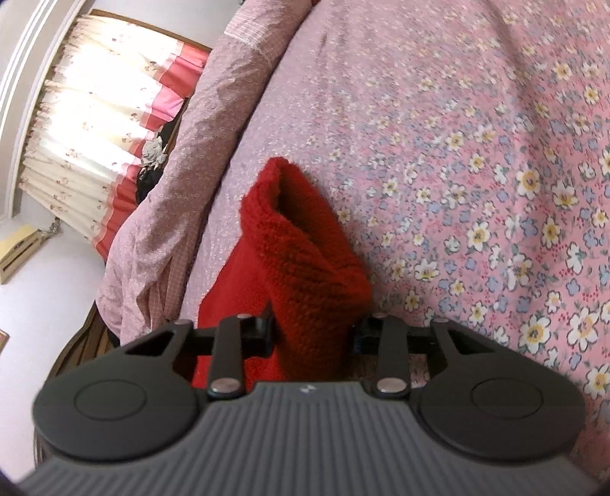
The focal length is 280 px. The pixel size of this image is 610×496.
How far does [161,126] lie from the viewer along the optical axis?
90.12 inches

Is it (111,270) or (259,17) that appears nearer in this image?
(259,17)

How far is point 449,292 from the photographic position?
108 mm

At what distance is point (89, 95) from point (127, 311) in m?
2.475

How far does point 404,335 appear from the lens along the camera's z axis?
0.081 m

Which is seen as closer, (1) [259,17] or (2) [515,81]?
(2) [515,81]

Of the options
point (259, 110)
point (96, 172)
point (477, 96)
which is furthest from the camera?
point (96, 172)

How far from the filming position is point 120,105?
2055 millimetres

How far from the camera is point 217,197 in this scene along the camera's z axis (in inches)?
25.50

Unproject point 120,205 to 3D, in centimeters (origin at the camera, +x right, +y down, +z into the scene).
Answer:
(-179.3, -27.8, 226.0)

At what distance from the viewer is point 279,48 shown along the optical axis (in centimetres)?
60.5

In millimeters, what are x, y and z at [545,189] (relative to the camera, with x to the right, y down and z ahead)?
(82, -16, 72)

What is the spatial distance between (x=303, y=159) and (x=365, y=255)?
14.4 centimetres

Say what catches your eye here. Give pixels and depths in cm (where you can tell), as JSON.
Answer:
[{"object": "floral bedsheet", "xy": [496, 191], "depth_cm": 9.9}, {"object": "red knitted garment", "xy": [305, 263]}, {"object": "pink quilt", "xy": [183, 183], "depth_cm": 63.4}]

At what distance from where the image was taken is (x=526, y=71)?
0.280 ft

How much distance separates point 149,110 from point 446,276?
9.399 feet

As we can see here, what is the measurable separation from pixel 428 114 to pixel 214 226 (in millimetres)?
523

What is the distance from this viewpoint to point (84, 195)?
83.56 inches
